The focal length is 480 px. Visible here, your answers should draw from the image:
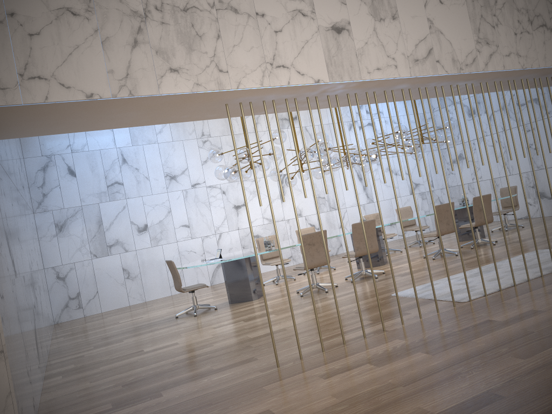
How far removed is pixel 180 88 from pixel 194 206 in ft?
27.1

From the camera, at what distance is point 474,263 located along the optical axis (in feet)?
25.2

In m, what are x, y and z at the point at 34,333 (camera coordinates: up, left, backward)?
(-1.45, 2.77, -5.47)

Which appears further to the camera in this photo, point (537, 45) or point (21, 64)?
point (537, 45)

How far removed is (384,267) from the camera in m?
9.23

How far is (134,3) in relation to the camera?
12.7 feet

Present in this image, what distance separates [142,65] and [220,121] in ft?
28.9

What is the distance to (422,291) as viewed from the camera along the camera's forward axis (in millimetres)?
6274

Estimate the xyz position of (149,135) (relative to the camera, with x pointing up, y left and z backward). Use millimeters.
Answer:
(1765, 3123, -11811)

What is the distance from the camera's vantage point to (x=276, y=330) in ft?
19.0

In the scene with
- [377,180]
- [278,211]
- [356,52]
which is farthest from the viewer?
[377,180]

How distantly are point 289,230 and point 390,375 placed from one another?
9510 millimetres

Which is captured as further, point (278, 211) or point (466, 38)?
point (278, 211)

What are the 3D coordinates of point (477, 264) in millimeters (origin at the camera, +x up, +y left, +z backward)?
(-909, -3189, -7572)

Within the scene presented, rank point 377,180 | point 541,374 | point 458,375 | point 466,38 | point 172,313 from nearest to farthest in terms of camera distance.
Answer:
1. point 541,374
2. point 458,375
3. point 466,38
4. point 172,313
5. point 377,180

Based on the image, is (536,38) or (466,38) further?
(536,38)

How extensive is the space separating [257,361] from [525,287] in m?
3.19

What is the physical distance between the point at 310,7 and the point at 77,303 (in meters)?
8.85

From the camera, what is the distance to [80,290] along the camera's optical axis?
10.8 m

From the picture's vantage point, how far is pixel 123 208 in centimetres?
1138

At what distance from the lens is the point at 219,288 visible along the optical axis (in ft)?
36.5

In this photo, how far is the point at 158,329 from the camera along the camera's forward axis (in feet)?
24.3

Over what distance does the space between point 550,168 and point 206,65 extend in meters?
11.2
